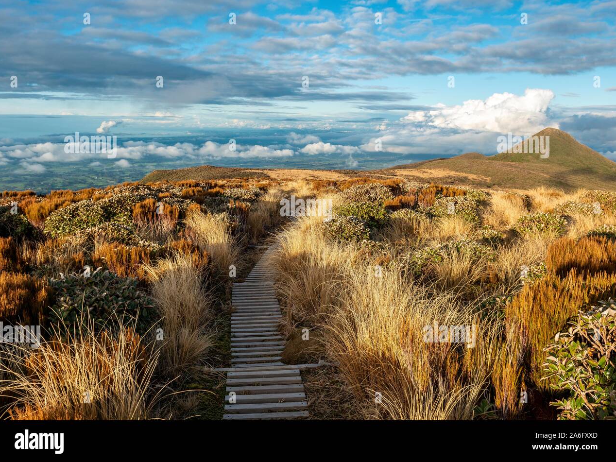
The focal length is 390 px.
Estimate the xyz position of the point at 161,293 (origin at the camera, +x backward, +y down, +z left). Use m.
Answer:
(-5.74, 0.91, 2.16)

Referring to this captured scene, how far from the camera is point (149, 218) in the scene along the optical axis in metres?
11.1

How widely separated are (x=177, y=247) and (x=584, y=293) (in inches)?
261

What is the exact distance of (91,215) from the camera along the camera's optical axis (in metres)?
10.1

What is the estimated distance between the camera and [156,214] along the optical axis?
11313 mm

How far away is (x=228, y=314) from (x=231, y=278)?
1.82 m

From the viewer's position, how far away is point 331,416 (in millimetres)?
3771

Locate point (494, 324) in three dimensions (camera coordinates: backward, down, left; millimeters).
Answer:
(-4398, 1047, -2096)

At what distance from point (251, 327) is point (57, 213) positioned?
7386 millimetres

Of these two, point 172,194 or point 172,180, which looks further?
point 172,180

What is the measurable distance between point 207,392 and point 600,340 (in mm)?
3650

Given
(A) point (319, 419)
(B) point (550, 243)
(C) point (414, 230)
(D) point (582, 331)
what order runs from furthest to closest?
1. (C) point (414, 230)
2. (B) point (550, 243)
3. (A) point (319, 419)
4. (D) point (582, 331)

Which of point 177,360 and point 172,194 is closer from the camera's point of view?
point 177,360

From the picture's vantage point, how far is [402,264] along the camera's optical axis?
6540 millimetres

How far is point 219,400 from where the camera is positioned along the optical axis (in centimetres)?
398

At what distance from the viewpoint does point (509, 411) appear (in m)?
3.34

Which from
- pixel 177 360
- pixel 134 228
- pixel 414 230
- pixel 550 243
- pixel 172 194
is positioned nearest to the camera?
pixel 177 360

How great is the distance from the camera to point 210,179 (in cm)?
3302

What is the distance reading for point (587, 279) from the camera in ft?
14.6

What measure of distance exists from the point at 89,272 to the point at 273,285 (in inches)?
138

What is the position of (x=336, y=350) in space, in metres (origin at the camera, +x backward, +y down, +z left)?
(-4.78, 1.47, -0.35)

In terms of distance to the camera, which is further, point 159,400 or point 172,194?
point 172,194

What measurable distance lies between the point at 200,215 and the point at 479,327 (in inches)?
334
